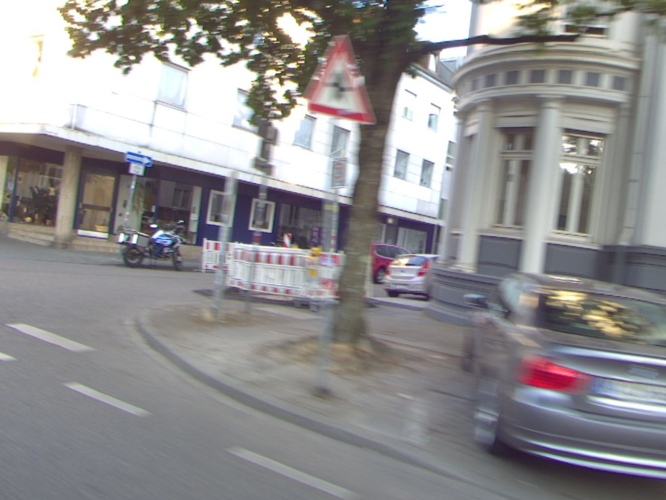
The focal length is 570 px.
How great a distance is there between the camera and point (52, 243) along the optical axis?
19.7 meters

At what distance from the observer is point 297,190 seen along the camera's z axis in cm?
2426

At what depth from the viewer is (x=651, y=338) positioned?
413 centimetres

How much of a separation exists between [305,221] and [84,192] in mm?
10177

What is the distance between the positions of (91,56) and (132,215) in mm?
13427

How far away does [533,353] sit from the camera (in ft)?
12.4

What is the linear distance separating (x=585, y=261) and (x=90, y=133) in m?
16.1

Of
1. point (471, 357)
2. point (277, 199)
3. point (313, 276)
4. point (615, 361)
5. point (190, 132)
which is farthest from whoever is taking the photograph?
point (277, 199)

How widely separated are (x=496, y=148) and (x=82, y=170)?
1668 cm

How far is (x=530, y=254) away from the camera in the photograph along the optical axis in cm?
1056

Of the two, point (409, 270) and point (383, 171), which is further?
point (409, 270)

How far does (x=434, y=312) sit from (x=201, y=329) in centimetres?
560

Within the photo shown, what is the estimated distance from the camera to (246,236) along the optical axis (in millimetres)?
24705

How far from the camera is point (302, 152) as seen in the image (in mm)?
26303

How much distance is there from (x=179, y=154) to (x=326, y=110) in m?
17.8

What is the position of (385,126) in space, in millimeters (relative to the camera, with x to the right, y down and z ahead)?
(651, -1449, 6935)

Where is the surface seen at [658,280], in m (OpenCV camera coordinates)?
(5.52, 0.49, 9.01)

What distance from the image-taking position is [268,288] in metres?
12.9

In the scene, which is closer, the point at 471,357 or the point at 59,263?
the point at 471,357

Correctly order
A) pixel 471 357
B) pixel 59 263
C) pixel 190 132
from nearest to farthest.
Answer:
pixel 471 357
pixel 59 263
pixel 190 132

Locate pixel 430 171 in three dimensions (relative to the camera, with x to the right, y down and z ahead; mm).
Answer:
(5898, -4591, 34080)

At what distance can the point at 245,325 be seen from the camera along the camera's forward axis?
8.86m

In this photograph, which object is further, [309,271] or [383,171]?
[309,271]
